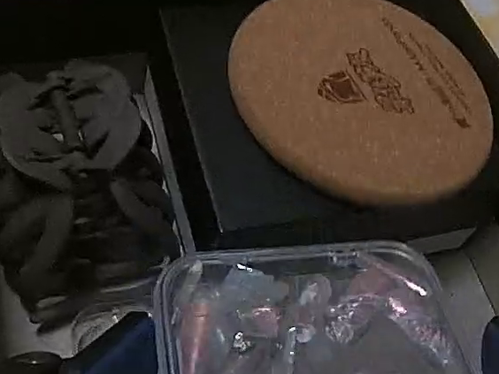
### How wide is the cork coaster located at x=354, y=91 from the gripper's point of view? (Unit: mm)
Close to 96 mm.

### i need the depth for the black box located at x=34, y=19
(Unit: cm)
Estimated at 21 cm.

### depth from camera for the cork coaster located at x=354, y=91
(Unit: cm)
Around 22 cm.

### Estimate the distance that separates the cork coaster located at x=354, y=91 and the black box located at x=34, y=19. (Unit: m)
roughly 0.11 m

